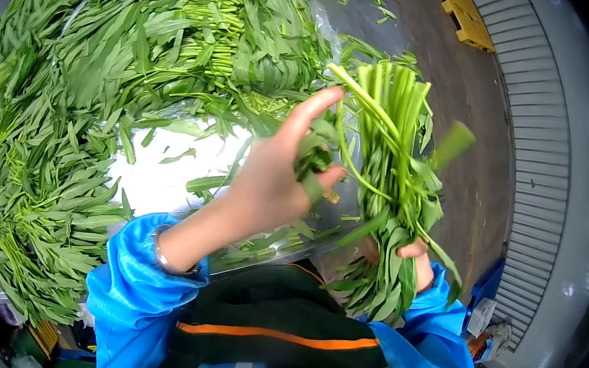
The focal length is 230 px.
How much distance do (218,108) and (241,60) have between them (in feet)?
0.316

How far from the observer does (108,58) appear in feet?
0.838

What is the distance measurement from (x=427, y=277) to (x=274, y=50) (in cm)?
45.0

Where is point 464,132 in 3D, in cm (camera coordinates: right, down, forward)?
(167.3, -52.5, 175.0)

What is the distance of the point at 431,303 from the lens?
0.284 meters

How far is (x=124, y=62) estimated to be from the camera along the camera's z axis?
0.872ft

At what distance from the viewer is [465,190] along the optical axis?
6.063ft

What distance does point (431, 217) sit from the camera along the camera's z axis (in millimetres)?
238

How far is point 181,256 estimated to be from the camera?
0.620 feet

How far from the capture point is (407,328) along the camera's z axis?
307 millimetres

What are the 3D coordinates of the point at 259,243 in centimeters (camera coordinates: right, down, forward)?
(-7.6, 12.9, 48.5)

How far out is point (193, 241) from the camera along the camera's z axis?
0.187 metres

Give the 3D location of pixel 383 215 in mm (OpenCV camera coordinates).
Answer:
(94, 32, 226)

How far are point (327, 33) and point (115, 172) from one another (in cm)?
58.4

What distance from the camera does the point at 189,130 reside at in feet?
1.349

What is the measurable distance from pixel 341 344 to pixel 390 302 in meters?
0.092
